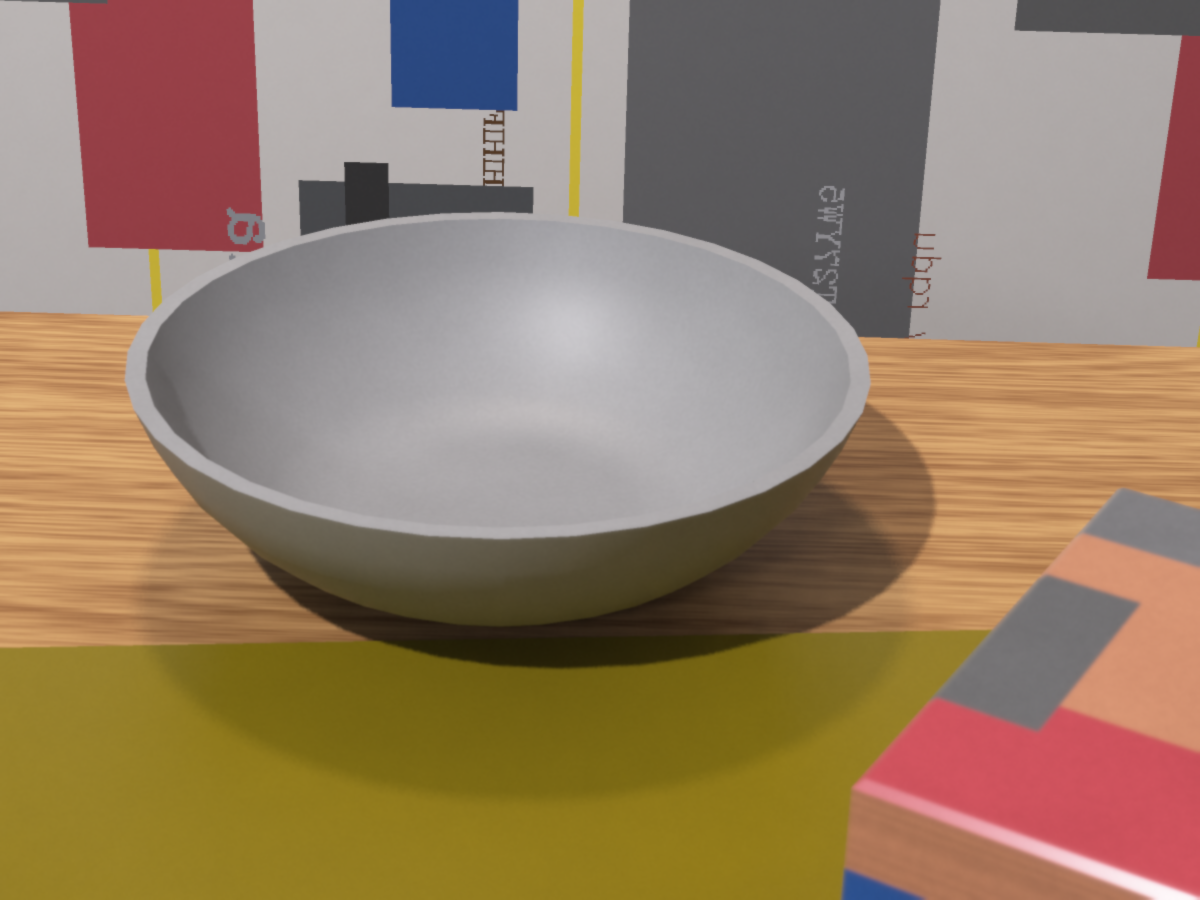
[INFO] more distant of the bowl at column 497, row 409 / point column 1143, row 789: the bowl at column 497, row 409
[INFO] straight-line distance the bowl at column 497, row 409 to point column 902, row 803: 21.4 centimeters
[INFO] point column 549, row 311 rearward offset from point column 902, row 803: 21.2 centimeters
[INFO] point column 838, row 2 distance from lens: 68.2 centimeters
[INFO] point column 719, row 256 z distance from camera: 40.1 centimeters
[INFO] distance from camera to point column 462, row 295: 41.2 centimeters
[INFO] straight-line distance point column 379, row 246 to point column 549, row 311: 3.1 centimeters
